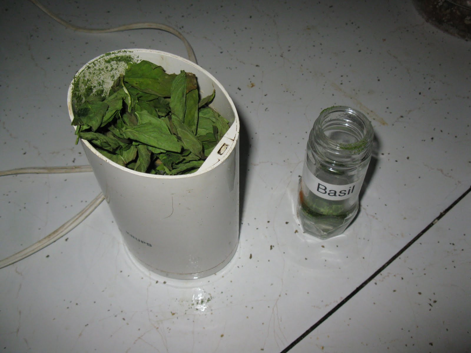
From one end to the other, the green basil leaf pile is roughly 88 millimeters.
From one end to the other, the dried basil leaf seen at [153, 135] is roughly 33 millimeters.
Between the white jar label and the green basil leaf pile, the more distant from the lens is the white jar label.
